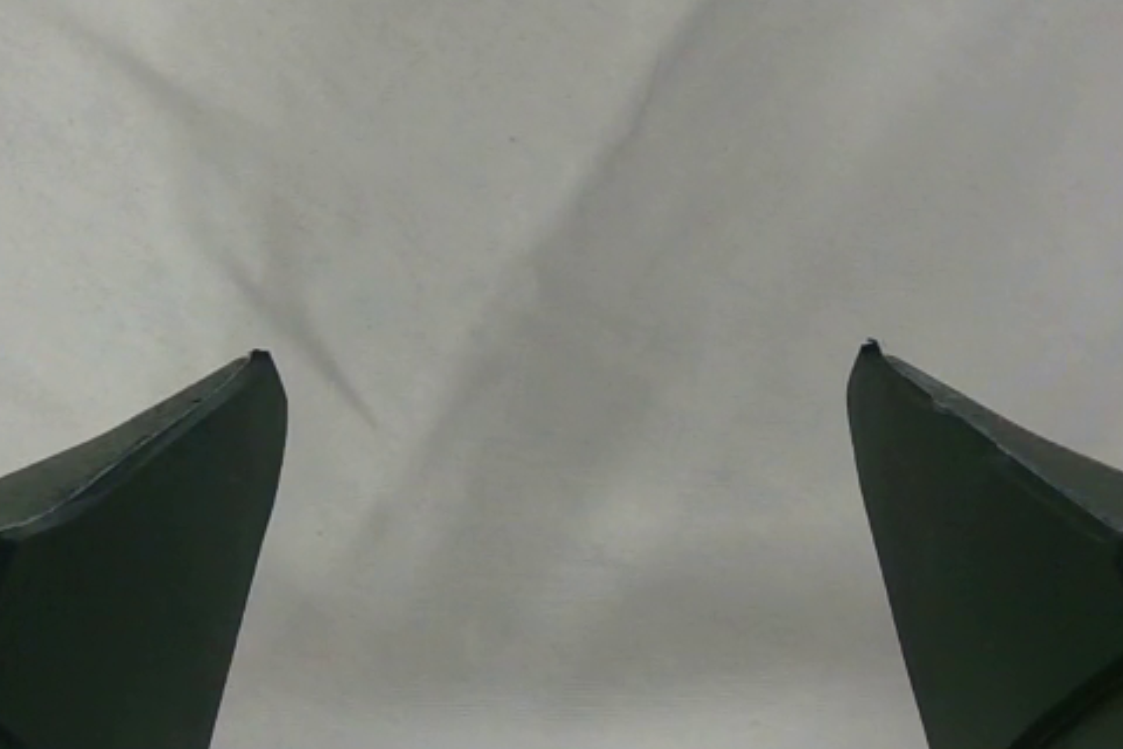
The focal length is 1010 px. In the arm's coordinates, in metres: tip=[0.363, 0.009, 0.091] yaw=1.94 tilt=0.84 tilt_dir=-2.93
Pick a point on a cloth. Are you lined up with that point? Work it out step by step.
Cloth: pixel (534, 55)
Going straight down, the gripper lands at: (507, 314)
Gap right in the picture ≈ 0.006 m
Gap up in the picture ≈ 0.058 m
Picture right, in the arm's axes = (cos(yaw), sin(yaw)) = (cos(1.94), sin(1.94)) = (-0.361, 0.933)
Picture up, in the arm's axes = (-sin(yaw), cos(yaw)) = (-0.933, -0.361)
Move = gap right × picture right + gap up × picture up = 0.006 × (-0.361, 0.933) + 0.058 × (-0.933, -0.361) = (-0.056, -0.015) m
Target = tip + move = (0.363, 0.009) + (-0.056, -0.015) = (0.307, -0.006) m
Distance to move = √((-0.056)² + (-0.015)²) = 0.058 m
Lined up (within 0.02 m)? 0.058 ≥ 0.02, so no
